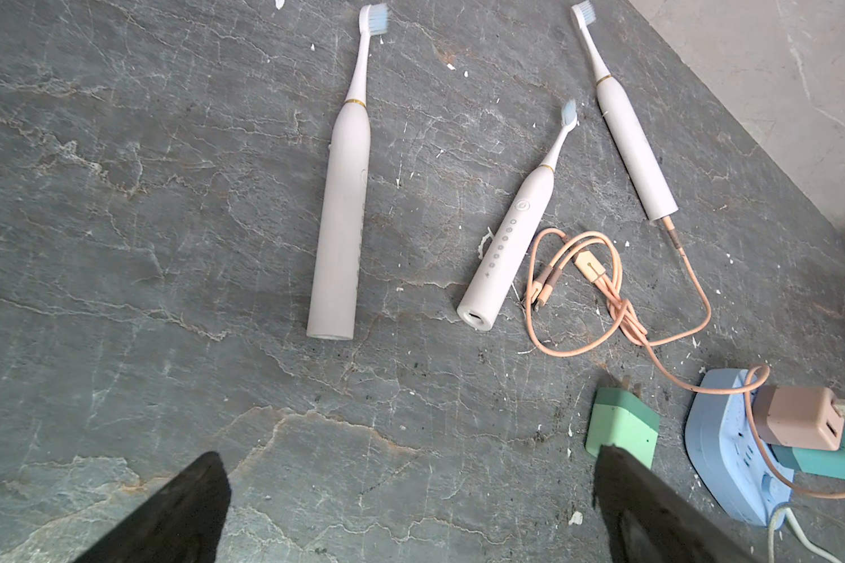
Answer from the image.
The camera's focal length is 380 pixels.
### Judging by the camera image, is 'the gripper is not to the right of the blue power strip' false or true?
True

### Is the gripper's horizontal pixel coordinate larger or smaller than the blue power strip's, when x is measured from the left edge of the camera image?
Smaller

